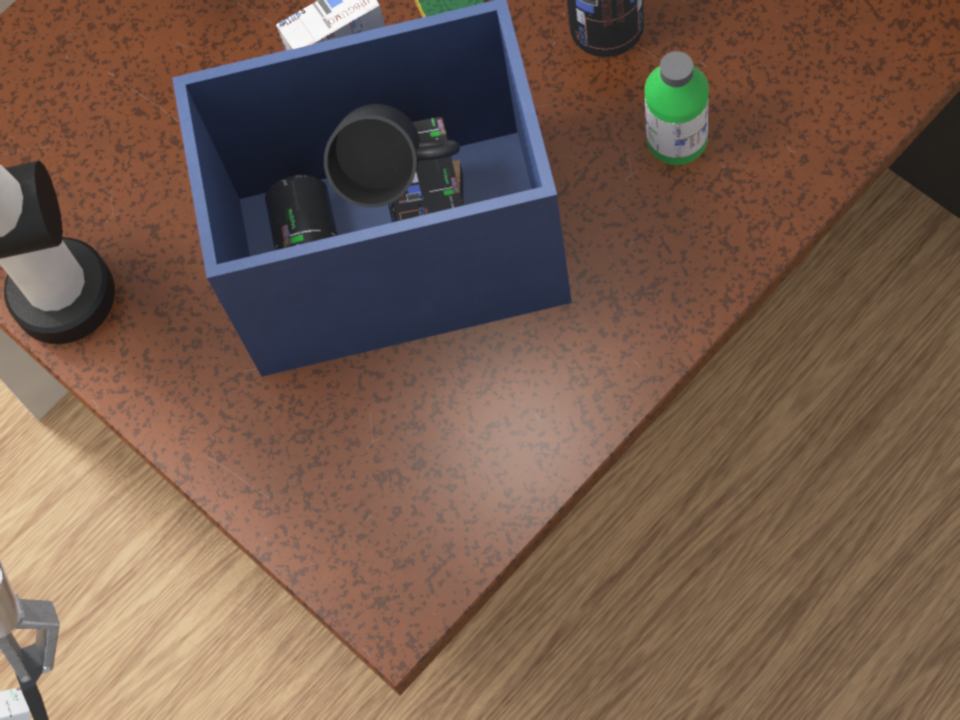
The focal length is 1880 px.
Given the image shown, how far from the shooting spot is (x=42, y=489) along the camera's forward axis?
2.595m

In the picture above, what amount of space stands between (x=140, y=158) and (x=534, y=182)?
0.422 m

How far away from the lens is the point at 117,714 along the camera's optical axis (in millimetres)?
2461

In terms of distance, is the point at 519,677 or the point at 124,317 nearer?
the point at 124,317

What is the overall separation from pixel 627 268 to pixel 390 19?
0.371 m

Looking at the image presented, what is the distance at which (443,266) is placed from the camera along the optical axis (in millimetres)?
1637

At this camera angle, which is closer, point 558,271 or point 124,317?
point 558,271

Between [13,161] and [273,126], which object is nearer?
[273,126]

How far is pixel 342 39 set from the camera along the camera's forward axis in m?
1.640

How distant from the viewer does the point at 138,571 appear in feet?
8.315

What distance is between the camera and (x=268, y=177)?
1812mm

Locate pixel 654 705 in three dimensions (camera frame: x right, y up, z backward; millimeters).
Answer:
(223, -441, -2394)

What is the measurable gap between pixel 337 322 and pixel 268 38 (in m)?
0.374

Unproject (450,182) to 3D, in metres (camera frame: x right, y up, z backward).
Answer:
(-0.027, 0.161, -1.703)

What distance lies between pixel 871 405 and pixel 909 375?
68mm

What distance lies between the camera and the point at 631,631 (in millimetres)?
2434

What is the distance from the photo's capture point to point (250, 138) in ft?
5.712
